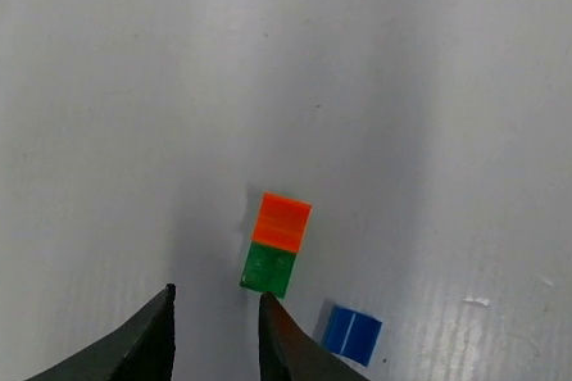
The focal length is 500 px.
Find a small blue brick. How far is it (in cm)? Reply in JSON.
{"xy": [352, 334], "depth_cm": 16.6}
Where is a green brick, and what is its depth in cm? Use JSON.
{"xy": [268, 270], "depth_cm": 16.5}
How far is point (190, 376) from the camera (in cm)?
17.6
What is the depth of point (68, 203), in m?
0.18
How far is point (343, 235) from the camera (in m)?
0.17
